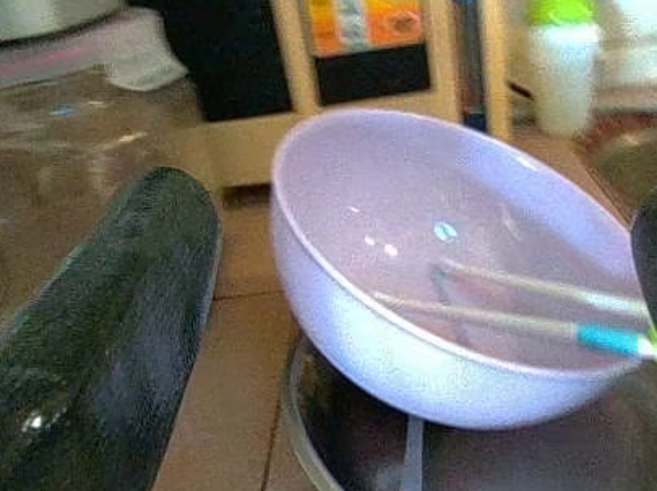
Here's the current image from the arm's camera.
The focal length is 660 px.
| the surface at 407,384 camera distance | 18.9 cm |
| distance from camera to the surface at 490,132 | 39.7 cm |
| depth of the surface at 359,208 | 26.9 cm |
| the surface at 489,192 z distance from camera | 28.7 cm |
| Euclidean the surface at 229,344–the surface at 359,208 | 9.2 cm |
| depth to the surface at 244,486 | 23.5 cm |
